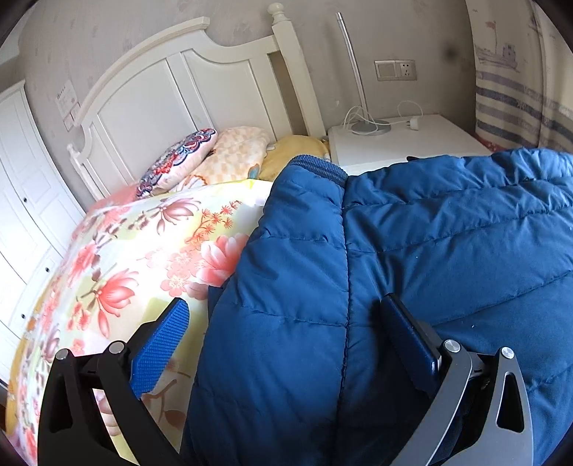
Query: What's the range from the camera to the floral bedspread at pixel <135, 257>? Round it. Write numbers in words.
Result: eight inches
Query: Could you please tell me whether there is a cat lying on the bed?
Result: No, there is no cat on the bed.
Query: Less than 9 inches between the lens and the blue puffer jacket at pixel <413, 272>?
Result: yes
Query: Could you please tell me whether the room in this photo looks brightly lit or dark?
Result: The room looks brightly lit.
Query: distance from camera to the nightstand at pixel <402, 146>? Round it. Write numbers in words.
Result: twenty-three inches
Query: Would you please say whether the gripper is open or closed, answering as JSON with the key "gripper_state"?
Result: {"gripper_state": "open"}
